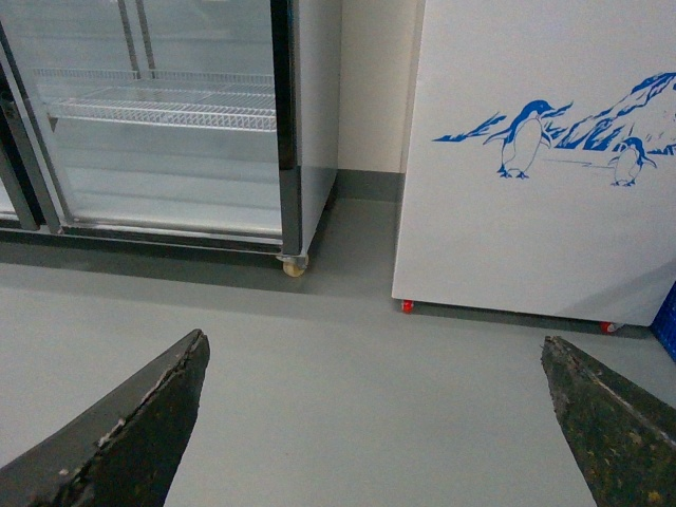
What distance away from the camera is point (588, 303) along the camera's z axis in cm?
80.0

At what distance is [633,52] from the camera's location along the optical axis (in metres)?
0.576

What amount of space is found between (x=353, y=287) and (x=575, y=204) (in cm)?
48.1

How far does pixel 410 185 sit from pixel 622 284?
17.12 inches

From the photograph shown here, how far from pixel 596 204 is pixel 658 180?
9.1cm

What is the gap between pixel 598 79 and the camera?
23.31 inches

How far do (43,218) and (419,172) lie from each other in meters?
0.791

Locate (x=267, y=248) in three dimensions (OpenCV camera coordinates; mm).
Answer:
(-141, -22, 856)

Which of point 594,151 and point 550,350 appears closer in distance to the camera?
point 550,350

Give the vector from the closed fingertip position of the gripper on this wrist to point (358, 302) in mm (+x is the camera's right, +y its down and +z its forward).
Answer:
(38, 74, 832)

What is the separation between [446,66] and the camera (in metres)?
0.625

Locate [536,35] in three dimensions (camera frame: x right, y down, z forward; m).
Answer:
(0.277, -0.313, 0.583)

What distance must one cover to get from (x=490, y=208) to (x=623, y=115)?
23.0 cm

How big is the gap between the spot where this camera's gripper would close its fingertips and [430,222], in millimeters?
685

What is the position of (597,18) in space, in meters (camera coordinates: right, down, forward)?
(0.345, -0.320, 0.555)

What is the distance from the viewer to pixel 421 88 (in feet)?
2.145

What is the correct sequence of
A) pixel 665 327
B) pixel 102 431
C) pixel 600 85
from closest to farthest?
1. pixel 102 431
2. pixel 600 85
3. pixel 665 327

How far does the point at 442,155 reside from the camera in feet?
2.291

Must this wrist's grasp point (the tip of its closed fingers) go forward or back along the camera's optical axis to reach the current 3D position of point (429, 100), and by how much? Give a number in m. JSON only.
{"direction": "forward", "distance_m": 0.558}

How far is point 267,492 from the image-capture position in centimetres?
58.4

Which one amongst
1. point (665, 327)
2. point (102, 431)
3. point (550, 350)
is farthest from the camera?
point (665, 327)

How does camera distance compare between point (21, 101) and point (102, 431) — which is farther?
point (21, 101)

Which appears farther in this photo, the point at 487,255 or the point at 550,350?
the point at 487,255

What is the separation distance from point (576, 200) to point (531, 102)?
0.184 meters

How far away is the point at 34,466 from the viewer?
60 mm

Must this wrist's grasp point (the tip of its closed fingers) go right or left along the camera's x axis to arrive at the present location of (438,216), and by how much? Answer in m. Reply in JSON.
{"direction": "right", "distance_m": 0.172}

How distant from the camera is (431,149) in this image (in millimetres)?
697
